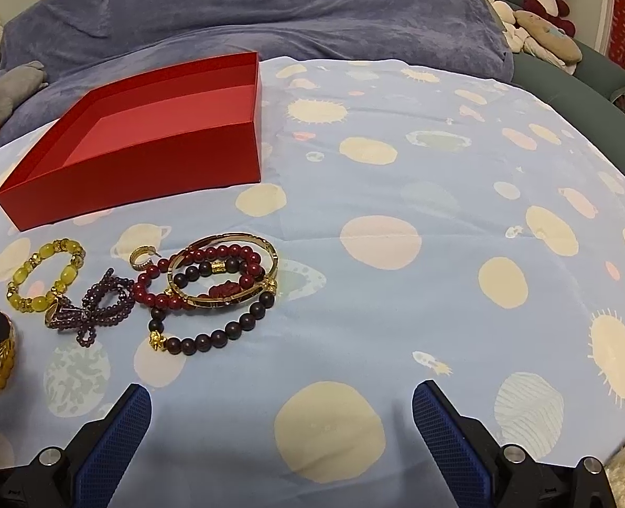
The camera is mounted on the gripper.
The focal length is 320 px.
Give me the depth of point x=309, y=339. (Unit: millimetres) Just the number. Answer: 150
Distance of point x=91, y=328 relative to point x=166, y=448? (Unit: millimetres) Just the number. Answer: 85
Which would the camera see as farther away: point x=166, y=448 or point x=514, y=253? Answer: point x=514, y=253
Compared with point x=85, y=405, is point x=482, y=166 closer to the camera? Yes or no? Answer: no
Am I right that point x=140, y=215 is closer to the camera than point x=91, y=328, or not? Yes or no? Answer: no
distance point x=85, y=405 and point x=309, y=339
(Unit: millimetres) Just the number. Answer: 121
